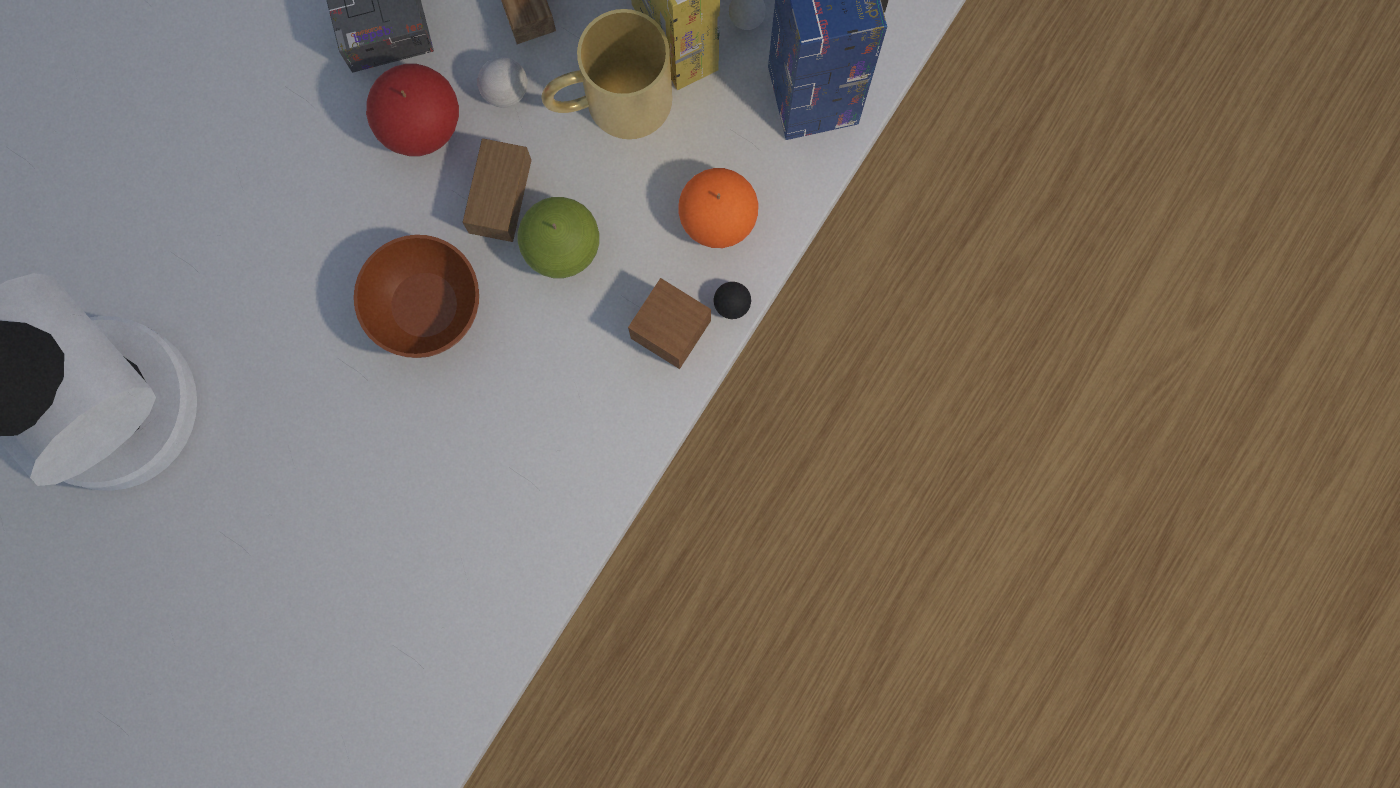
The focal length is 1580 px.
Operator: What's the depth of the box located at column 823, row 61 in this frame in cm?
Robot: Estimated at 119 cm.
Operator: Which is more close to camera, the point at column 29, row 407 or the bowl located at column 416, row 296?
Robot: Should be the point at column 29, row 407.
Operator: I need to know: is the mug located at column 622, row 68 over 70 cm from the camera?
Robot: yes
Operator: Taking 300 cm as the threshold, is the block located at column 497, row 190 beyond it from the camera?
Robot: no
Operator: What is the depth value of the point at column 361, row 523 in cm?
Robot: It's about 132 cm away.
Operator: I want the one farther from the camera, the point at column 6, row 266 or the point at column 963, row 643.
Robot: The point at column 963, row 643, it's more distant.
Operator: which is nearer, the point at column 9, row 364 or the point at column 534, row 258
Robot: That would be the point at column 9, row 364.
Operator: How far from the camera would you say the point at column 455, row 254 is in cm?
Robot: Roughly 132 cm from the viewpoint.
